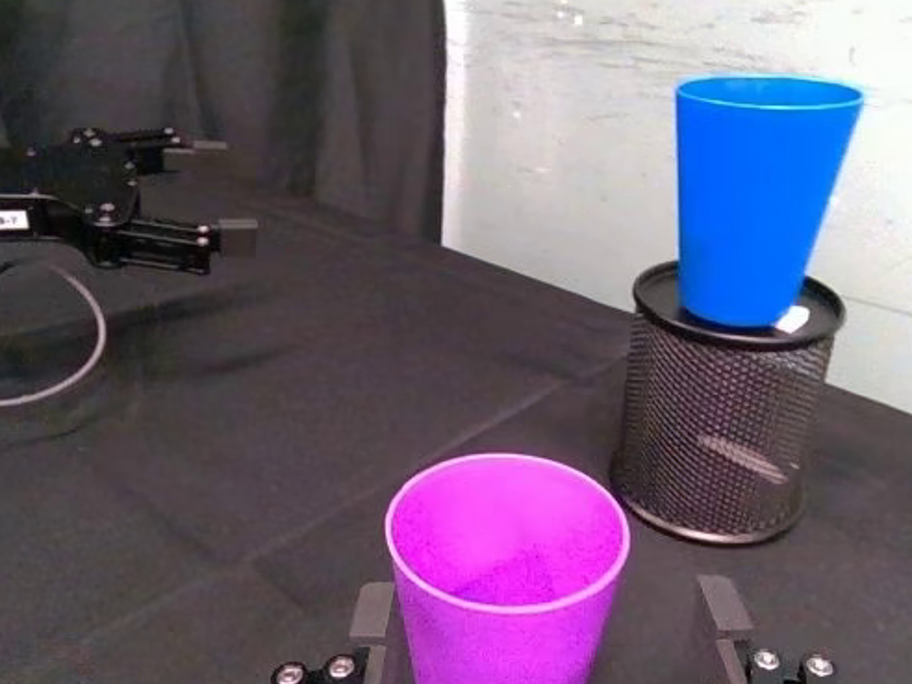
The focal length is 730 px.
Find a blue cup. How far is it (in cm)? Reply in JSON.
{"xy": [762, 141], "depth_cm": 23.3}
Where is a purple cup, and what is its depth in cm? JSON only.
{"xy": [506, 545], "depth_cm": 22.3}
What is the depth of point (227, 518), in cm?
31.3
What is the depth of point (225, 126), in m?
0.84
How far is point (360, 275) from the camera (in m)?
0.59
